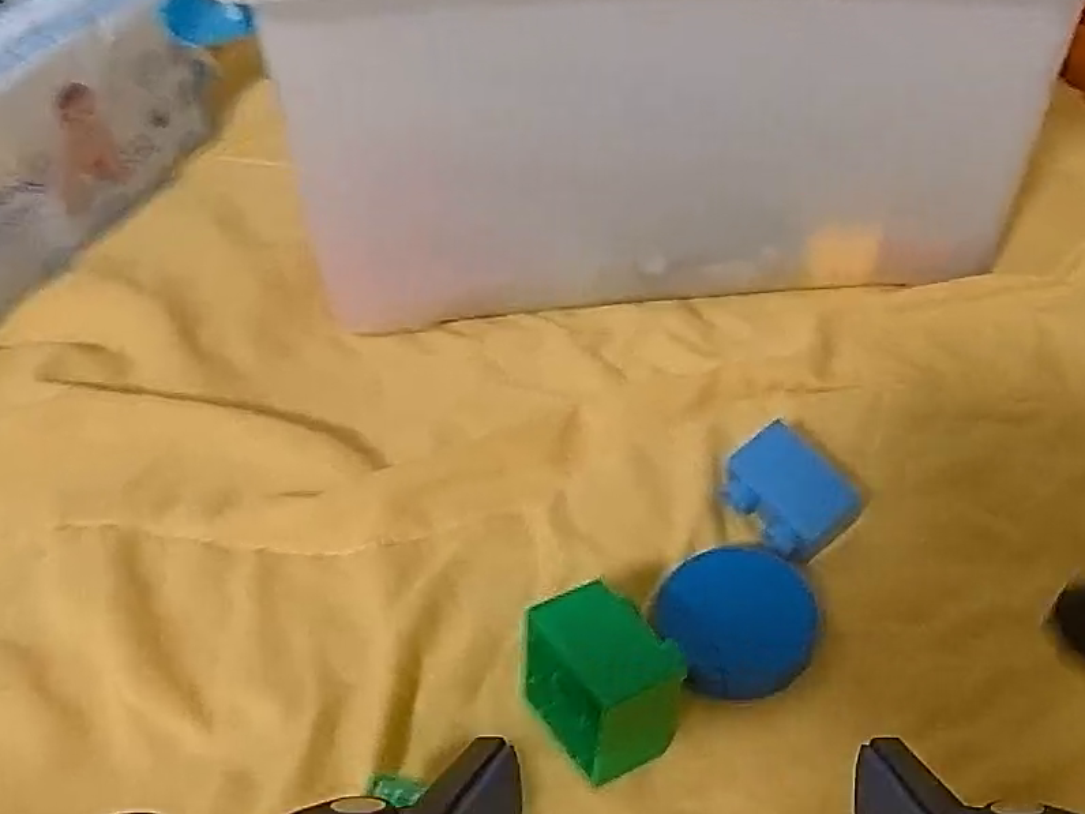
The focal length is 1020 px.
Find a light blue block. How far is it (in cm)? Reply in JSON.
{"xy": [791, 484], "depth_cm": 26.2}
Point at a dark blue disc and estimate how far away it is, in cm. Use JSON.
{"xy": [736, 623], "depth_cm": 24.3}
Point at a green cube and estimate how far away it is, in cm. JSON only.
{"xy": [604, 682], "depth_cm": 20.5}
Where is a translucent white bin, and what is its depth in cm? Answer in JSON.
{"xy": [648, 55], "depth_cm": 26.2}
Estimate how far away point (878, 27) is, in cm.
26.5
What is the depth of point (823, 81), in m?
0.279
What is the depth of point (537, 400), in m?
0.302
